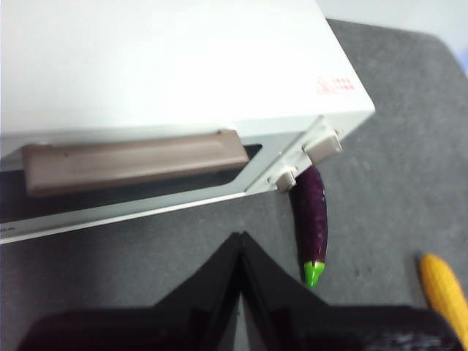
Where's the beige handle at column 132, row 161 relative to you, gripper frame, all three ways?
Left 67 millimeters, up 7 millimeters and forward 90 millimeters

